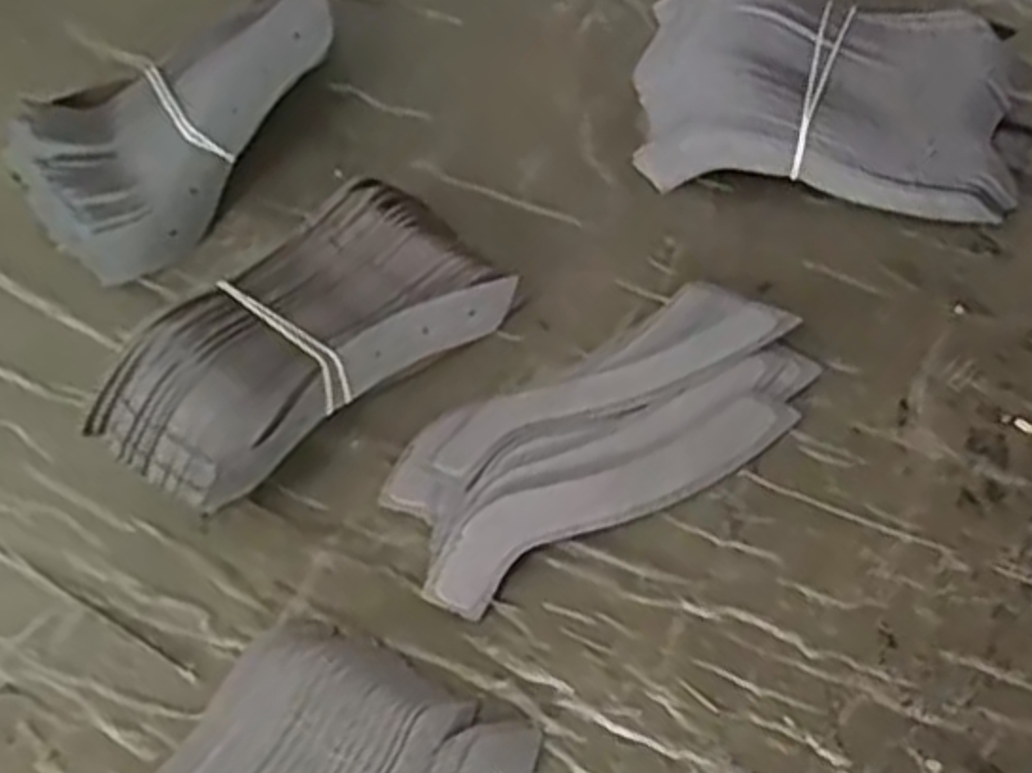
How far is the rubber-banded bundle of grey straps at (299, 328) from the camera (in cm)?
50.3
